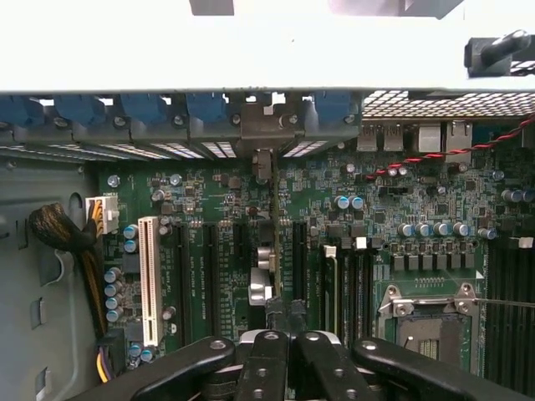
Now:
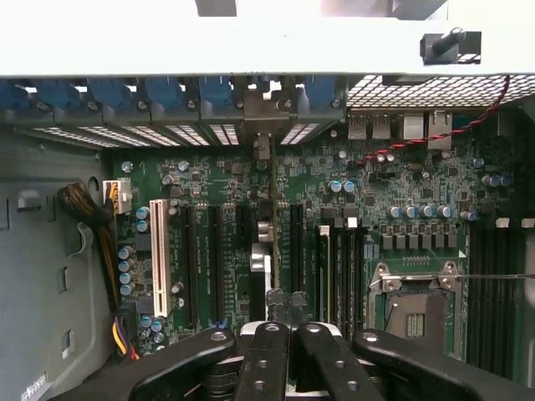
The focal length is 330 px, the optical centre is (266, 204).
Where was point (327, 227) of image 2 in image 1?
[333, 248]
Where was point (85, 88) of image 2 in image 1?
[51, 102]
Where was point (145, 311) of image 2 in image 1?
[134, 338]
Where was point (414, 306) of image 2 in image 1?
[427, 331]
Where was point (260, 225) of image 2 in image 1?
[260, 250]
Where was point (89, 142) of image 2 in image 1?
[68, 157]
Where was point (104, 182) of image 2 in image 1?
[87, 199]
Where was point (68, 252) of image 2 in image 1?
[44, 281]
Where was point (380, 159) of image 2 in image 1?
[392, 173]
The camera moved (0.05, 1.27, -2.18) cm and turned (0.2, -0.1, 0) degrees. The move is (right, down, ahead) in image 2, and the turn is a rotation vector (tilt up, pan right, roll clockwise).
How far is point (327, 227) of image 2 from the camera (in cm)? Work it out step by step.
Same point in image 1: (333, 248)
Lens distortion: small
With the camera's turn undone = (333, 248) rotated by (-0.2, 0.1, 0) degrees = (334, 249)
Shift in y = 249 - 227 = 22 px
Pixels from centre = 249 - 204 = 45 px
Depth = (focal length × move down - pixels from centre × move ahead) / shift = (330 × 1.27 - 45 × (-2.18)) / 22 = (419.1 - (-98.1)) / 22 = 517.2 / 22 = 23.5 cm
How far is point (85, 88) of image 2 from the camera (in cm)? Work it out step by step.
Same point in image 1: (51, 102)
Lens distortion: small
With the camera's turn undone = (51, 102) rotated by (-0.2, 0.1, 0) degrees = (52, 103)
Shift in x = 52 - 85 = -33 px
Pixels from centre = 52 - 266 = -214 px
Depth = (focal length × move right - pixels from centre × move ahead) / shift = (330 × 0.05 - (-214) × (-2.18)) / (-33) = (16.5 - 466.52) / (-33) = -450.02 / (-33) = 13.6 cm
